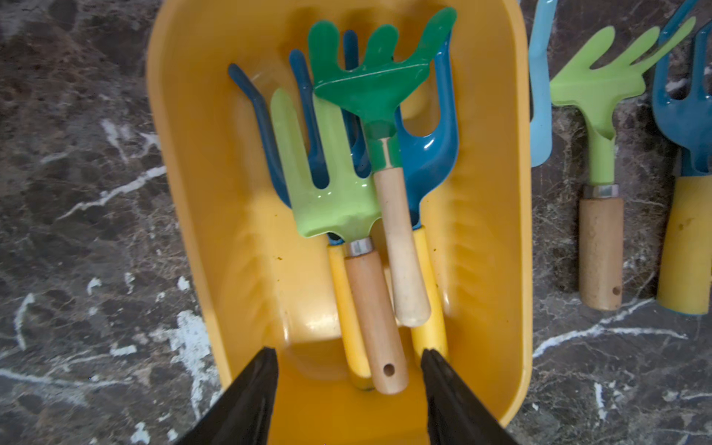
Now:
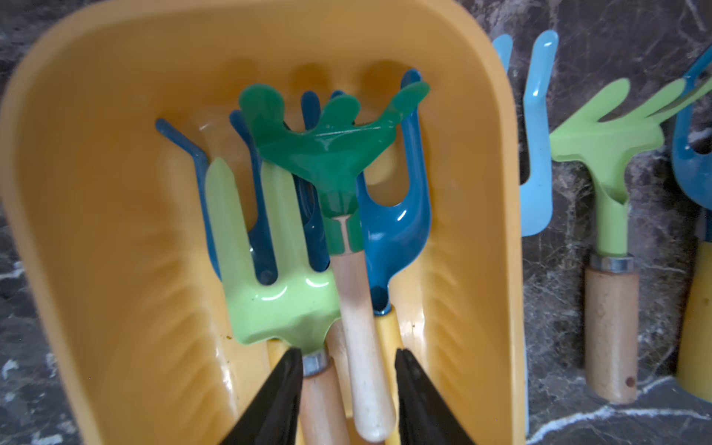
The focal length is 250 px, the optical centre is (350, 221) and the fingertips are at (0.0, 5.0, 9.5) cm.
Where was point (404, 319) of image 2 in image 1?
[431, 239]
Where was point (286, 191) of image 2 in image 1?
[335, 122]
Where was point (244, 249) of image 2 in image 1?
[303, 162]
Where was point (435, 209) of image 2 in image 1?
[461, 140]
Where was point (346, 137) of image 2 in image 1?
[387, 74]
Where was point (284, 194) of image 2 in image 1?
[333, 124]
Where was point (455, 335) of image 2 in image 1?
[474, 246]
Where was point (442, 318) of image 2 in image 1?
[462, 239]
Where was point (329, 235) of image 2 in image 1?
[372, 154]
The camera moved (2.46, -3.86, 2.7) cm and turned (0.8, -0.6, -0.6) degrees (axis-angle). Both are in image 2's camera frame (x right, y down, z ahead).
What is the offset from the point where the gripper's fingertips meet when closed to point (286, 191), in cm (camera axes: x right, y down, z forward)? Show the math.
In image 1: (335, 122)
Lens distortion: small
With the camera's turn undone = (335, 122) rotated by (-0.8, 0.6, 0.6) degrees = (339, 126)
Disparity in y = 126 - 191 = -65 px
Pixels from centre = 126 - 221 = -95 px
Depth = (focal length × move down - pixels from centre × move ahead) / disparity = (250 × (-3.86) - (-95) × 2.7) / (-65) = (-965 - (-256.5)) / (-65) = -708.5 / (-65) = 10.9 cm
Right of the camera = (x - centre x) × depth / focal length = (286 - 350) × 10.9 / 250 = -2.8 cm
Down from the camera = (y - centre y) × depth / focal length = (191 - 221) × 10.9 / 250 = -1.3 cm
From the fingertips = (right, down, depth) - fingertips = (-2.8, -1.3, 10.9) - (0.0, 5.0, 9.5) = (-2.8, -6.3, 1.4) cm
Is that point where the fingertips would close? no
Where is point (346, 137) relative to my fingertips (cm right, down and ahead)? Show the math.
In image 1: (387, 74)
Lens distortion: small, but non-square pixels can throw off triangulation
Depth ≈ 9.8 cm
Right of the camera ≈ -0.1 cm
Down from the camera ≈ -3.1 cm
From the fingertips = (right, down, depth) - fingertips = (-0.1, -3.1, 9.8) - (0.0, 5.0, 9.5) = (-0.1, -8.1, 0.3) cm
Is that point where the fingertips would close? no
